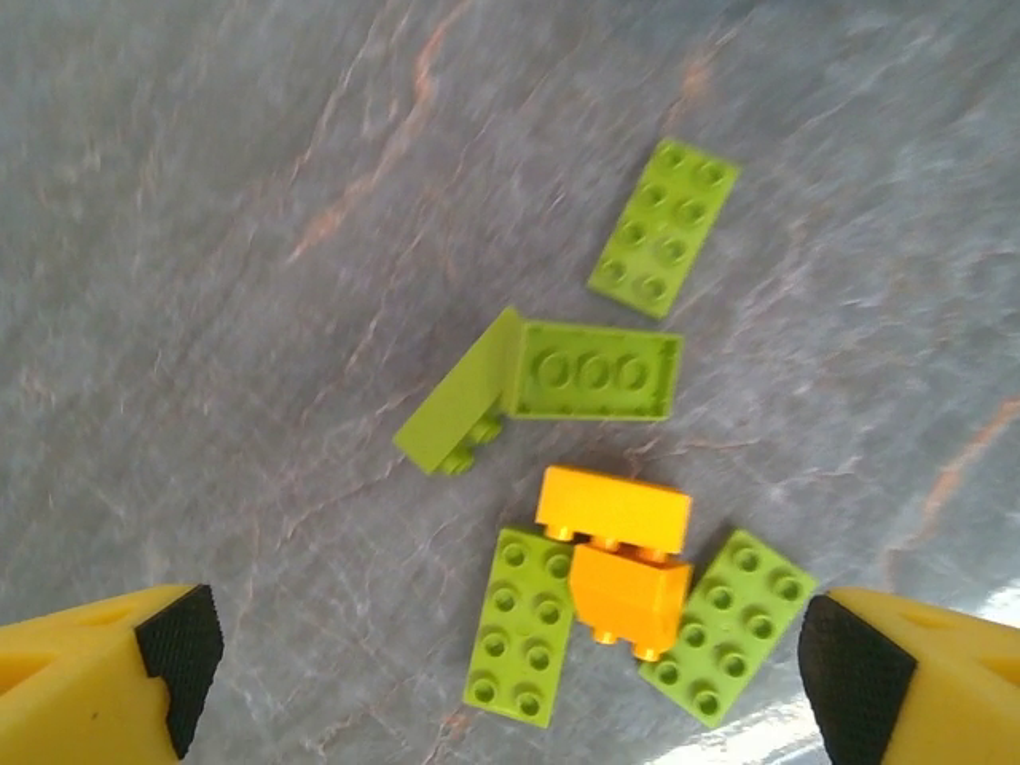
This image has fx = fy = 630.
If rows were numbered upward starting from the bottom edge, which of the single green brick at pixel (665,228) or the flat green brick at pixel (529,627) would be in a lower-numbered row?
The flat green brick.
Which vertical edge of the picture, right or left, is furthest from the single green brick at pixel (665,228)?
Left.
